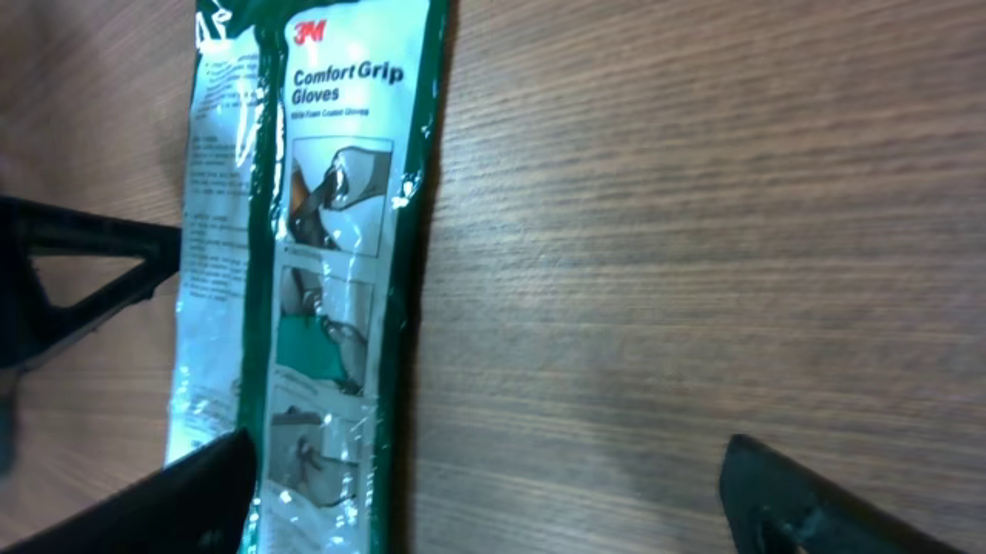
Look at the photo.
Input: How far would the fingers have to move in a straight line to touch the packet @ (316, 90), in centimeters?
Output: About 14.6 centimeters.
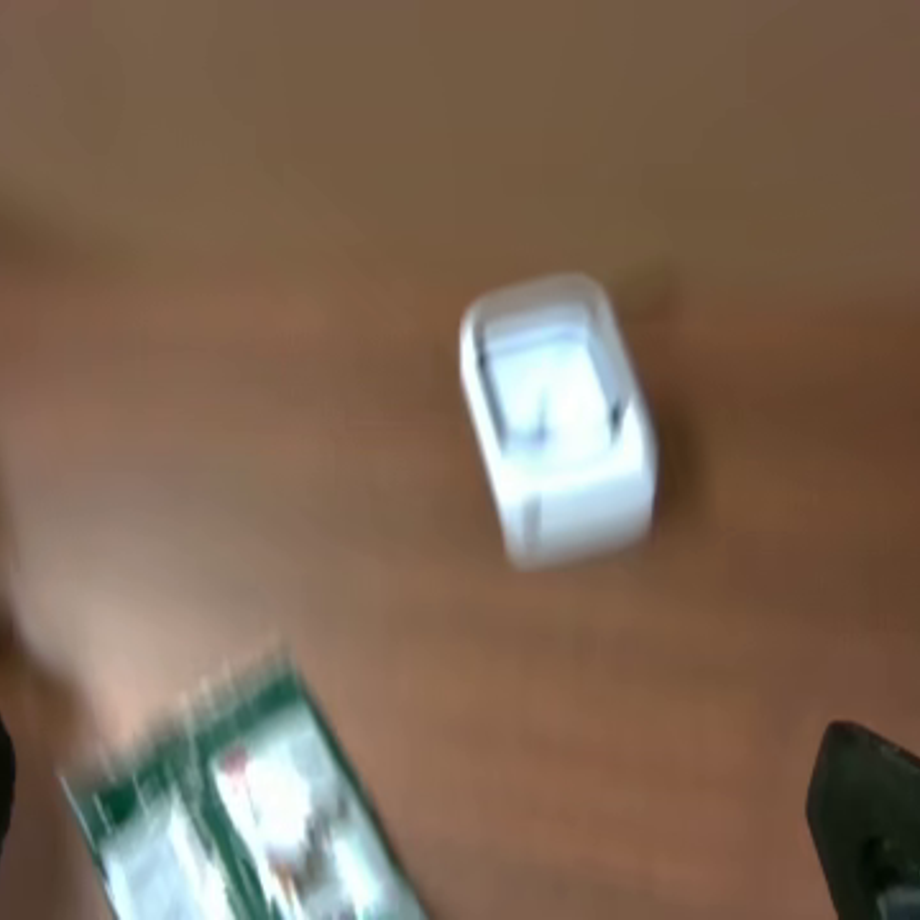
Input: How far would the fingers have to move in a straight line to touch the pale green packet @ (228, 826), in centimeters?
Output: About 38.1 centimeters.
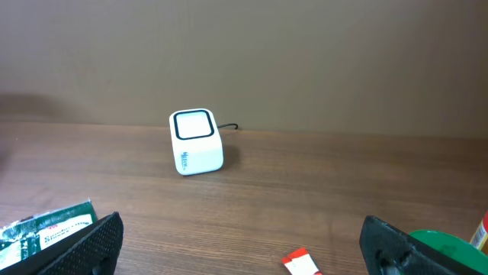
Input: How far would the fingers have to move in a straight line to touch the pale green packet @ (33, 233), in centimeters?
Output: About 36.7 centimeters.
